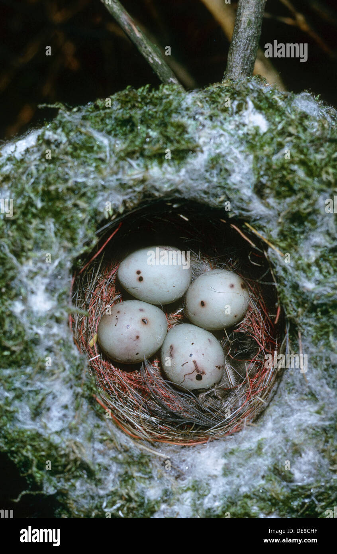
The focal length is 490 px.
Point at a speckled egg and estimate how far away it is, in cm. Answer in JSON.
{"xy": [156, 274], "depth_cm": 12.2}
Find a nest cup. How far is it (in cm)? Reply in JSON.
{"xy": [239, 341], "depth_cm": 13.4}
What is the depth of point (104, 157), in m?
0.103
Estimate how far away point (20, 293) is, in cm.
10.0
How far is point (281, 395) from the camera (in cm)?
10.9
